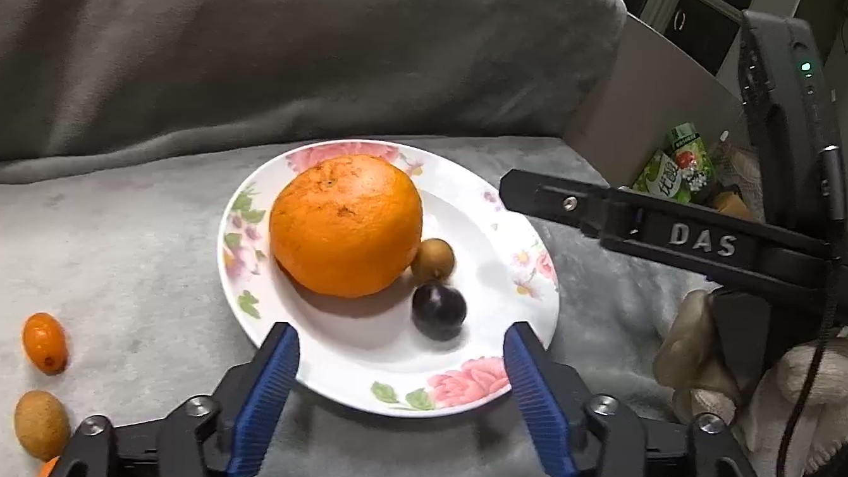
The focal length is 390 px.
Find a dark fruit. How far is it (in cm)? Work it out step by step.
Location: (439, 305)
Edges: (411, 300), (462, 321)
Size in pixels = sqrt((462 - 411)^2 + (321 - 300)^2) = 55 px
Physical size ≈ 2.6 cm
Distance from the camera = focal length * physical size / size in pixels = 390 * 2.6 / 55 = 18.4 cm
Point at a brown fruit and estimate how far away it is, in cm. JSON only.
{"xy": [435, 259], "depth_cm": 19.8}
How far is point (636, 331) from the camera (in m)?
0.228
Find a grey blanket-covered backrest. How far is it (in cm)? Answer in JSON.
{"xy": [161, 5], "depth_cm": 16.7}
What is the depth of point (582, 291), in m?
0.247
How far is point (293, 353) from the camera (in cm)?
11.4
